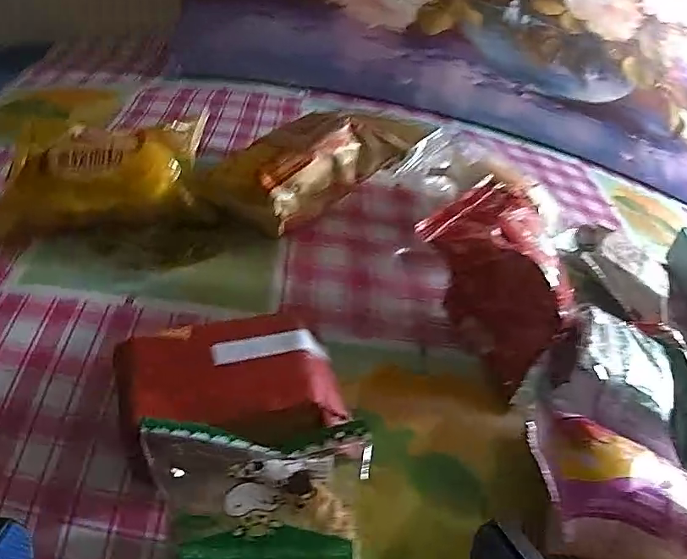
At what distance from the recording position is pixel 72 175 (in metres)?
0.207

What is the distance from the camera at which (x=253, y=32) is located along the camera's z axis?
38.7cm

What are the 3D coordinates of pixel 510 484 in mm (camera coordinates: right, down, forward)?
(64, 71, 174)

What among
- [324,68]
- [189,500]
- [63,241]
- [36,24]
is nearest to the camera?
[189,500]

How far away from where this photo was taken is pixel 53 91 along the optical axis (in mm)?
358

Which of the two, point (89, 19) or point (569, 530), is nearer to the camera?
point (569, 530)

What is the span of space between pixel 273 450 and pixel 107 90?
344 millimetres

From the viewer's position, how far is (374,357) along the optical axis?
0.206m

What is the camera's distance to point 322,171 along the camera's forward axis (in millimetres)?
249

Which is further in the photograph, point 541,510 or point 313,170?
point 313,170

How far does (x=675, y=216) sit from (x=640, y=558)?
38.5 cm

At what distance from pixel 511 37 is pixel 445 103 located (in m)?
0.086

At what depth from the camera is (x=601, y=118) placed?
1.378 ft

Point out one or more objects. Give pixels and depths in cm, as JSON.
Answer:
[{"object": "worktop", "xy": [48, 368], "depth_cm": 16.9}, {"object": "red packet", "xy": [234, 377], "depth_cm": 15.3}, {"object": "green snack pack", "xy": [264, 546], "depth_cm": 11.2}]

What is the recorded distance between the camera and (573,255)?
0.925ft

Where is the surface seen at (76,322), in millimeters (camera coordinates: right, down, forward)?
(-106, 15, 188)

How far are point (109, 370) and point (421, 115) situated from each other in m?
0.328

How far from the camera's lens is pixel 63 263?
212mm
